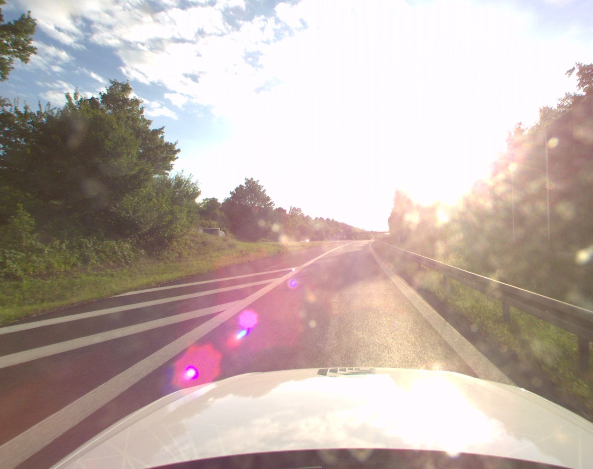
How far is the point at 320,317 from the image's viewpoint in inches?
253

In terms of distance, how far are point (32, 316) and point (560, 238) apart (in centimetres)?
1347

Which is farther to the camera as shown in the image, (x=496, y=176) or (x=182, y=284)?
(x=496, y=176)

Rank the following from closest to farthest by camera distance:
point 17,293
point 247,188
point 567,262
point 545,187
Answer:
point 567,262 → point 17,293 → point 545,187 → point 247,188

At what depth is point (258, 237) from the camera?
43.1 meters

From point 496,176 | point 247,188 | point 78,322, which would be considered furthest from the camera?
point 247,188

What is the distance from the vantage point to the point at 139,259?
1726 centimetres

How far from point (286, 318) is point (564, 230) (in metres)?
9.10

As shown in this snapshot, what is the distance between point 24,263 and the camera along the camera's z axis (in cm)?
1181

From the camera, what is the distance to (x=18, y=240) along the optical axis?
12.3 m

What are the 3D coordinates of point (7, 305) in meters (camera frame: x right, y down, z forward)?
(-6.86, 1.68, 9.60)

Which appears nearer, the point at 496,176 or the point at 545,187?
the point at 545,187

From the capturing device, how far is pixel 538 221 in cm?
1191

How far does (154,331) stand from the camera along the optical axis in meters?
5.95

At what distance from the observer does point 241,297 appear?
8676 millimetres

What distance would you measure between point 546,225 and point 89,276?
51.4ft

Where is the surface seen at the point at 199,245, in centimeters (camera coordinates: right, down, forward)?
(-624, 72, 2473)

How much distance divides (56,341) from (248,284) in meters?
5.85

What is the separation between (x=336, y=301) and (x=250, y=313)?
1.97m

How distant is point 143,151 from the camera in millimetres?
19847

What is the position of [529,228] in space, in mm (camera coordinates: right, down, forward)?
(9077, -237, 12732)

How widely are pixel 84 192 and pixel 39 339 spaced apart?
38.7ft

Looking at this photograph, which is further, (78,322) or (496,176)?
(496,176)
